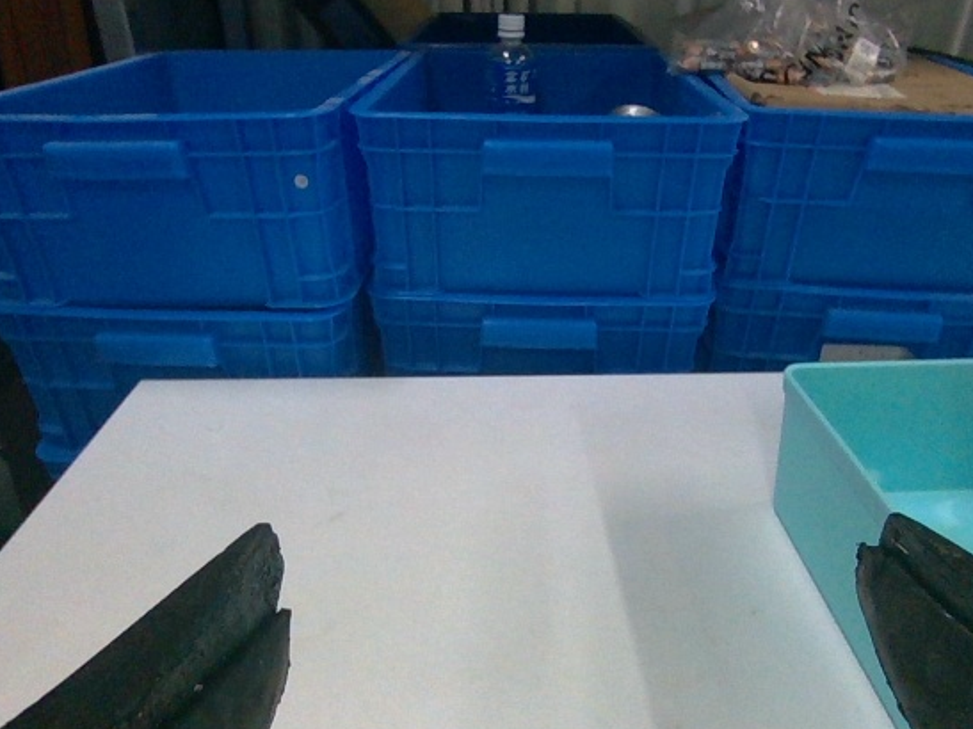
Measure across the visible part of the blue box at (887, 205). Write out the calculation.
True size ≈ 15.5 cm
Edge pixels: (883, 288), (893, 114)
Apparent size = √((893 - 883)² + (288 - 114)²) = 174 px
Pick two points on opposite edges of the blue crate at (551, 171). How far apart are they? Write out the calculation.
True size ≈ 28.6 cm
Edge pixels: (369, 171), (726, 171)
Apparent size = 726 - 369 = 357 px
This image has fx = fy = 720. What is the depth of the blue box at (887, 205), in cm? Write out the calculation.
Distance from the camera = focal length × true size / apparent size = 720 × 15.5 / 174 = 64.1 cm
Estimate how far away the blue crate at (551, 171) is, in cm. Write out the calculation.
Distance from the camera = focal length × true size / apparent size = 720 × 28.6 / 357 = 57.7 cm
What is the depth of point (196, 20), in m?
1.091
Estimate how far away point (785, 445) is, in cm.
43.3
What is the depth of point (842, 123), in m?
0.584
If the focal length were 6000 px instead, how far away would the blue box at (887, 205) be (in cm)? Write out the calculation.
Distance from the camera = focal length × true size / apparent size = 6000 × 15.5 / 174 = 534.5 cm
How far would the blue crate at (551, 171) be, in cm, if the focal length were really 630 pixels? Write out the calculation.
Distance from the camera = focal length × true size / apparent size = 630 × 28.6 / 357 = 50.5 cm
